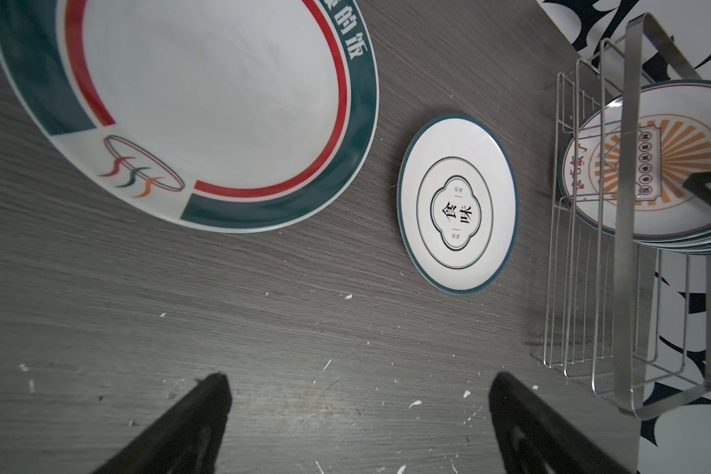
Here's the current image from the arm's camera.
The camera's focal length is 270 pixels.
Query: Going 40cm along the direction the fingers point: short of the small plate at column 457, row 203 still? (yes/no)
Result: no
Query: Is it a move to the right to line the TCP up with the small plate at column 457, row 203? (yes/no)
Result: yes
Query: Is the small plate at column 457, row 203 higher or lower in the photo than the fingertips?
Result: higher
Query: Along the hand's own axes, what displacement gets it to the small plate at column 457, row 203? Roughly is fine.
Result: right 12cm, down 2cm, forward 23cm
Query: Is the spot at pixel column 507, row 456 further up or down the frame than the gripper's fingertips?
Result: down
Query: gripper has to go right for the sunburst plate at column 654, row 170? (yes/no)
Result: yes
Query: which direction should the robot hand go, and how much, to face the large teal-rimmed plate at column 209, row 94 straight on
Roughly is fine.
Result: left 10cm, up 8cm
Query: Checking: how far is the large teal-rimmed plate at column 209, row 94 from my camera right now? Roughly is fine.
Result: 18cm
